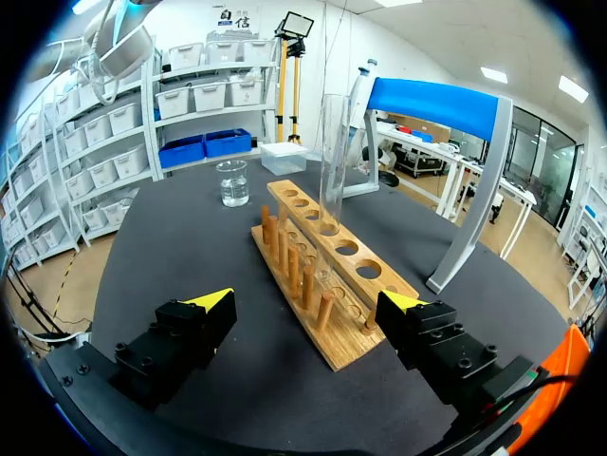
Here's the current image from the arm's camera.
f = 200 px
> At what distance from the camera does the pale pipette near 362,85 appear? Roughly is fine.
The distance between the lens and the pale pipette near 362,85 is 0.28 meters.
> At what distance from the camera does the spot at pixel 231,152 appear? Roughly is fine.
The distance between the lens and the spot at pixel 231,152 is 1.58 meters.
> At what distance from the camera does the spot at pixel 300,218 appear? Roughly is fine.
The distance between the lens and the spot at pixel 300,218 is 0.21 meters.
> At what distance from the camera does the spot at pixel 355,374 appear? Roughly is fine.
The distance between the lens and the spot at pixel 355,374 is 0.14 meters.
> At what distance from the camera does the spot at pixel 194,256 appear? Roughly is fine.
The distance between the lens and the spot at pixel 194,256 is 0.27 meters.
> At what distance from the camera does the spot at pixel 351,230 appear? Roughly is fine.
The distance between the lens and the spot at pixel 351,230 is 0.34 meters.
